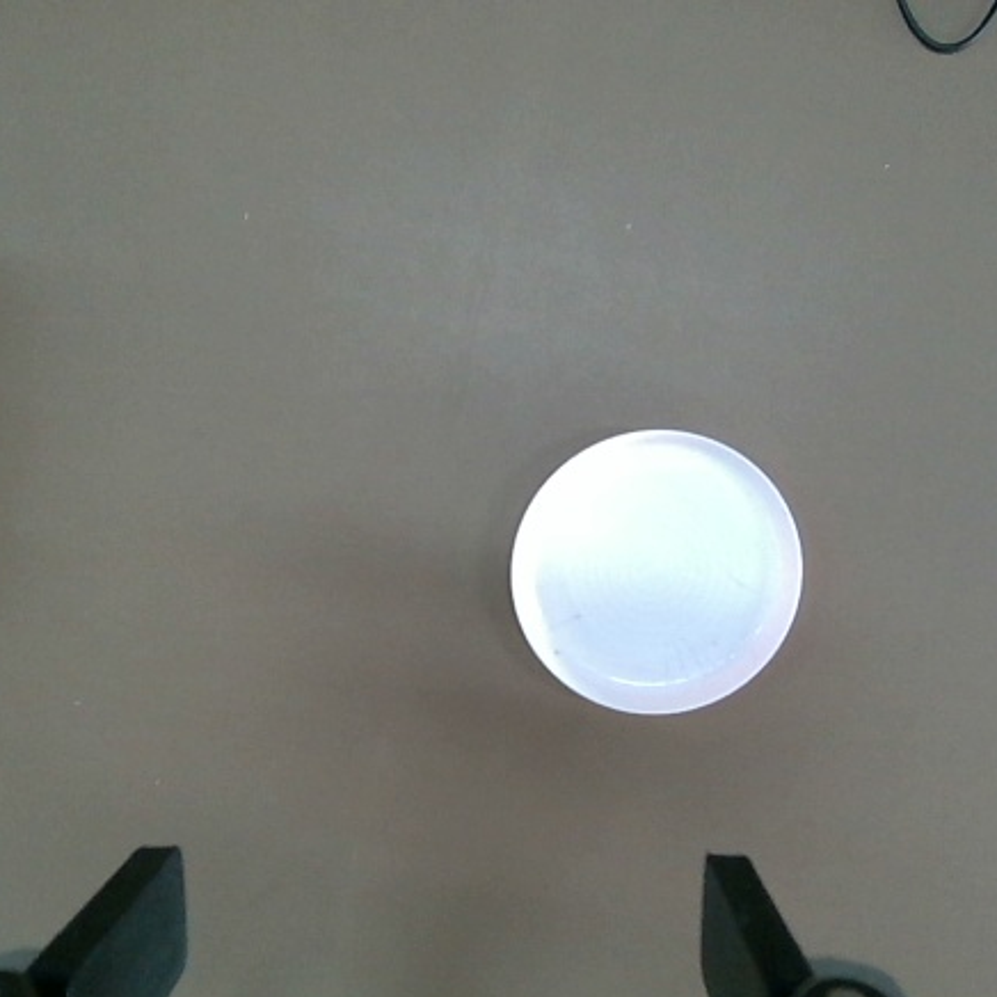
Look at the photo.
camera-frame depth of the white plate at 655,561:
57.4 cm.
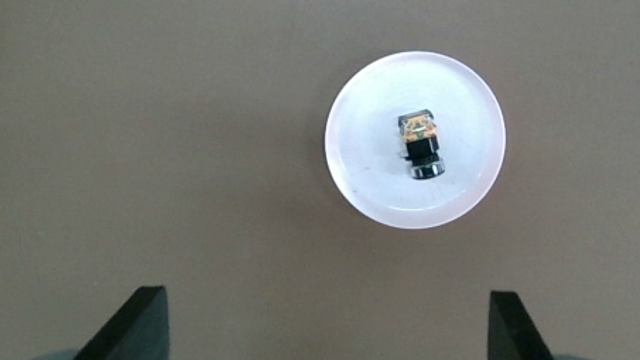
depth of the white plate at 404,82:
56.1 cm.
